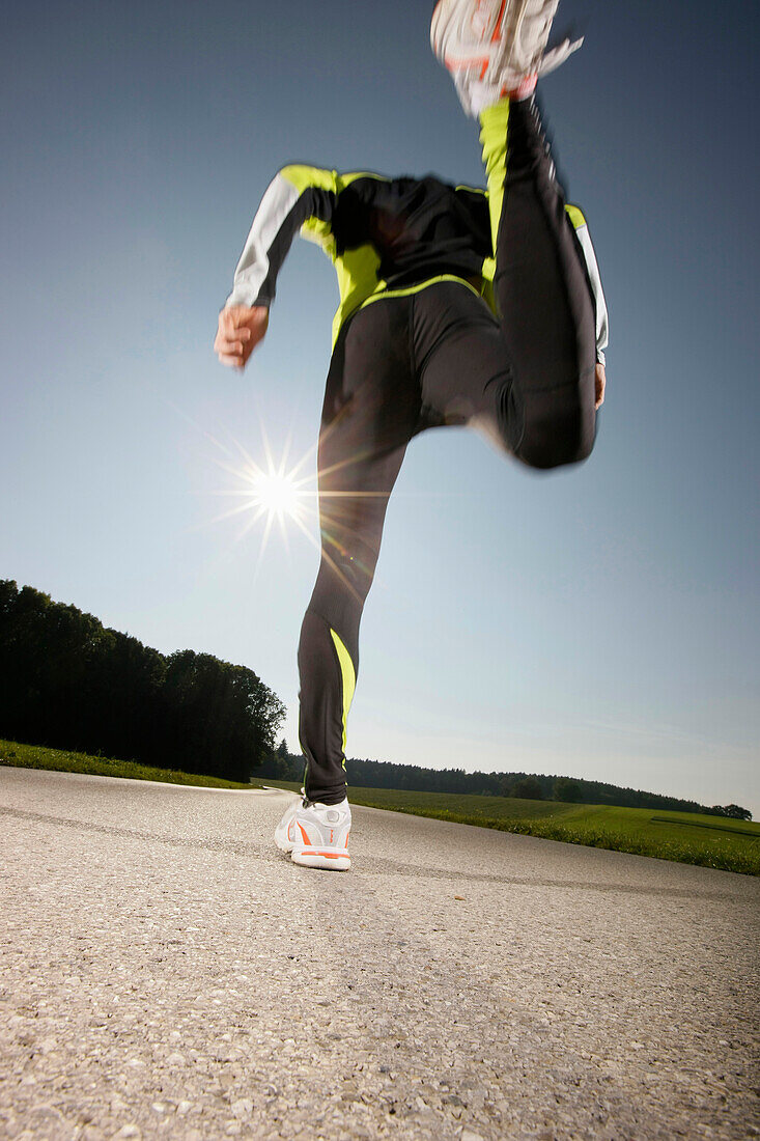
The camera is separated from the white running shoe seen at (316, 833) by 4.2 feet.
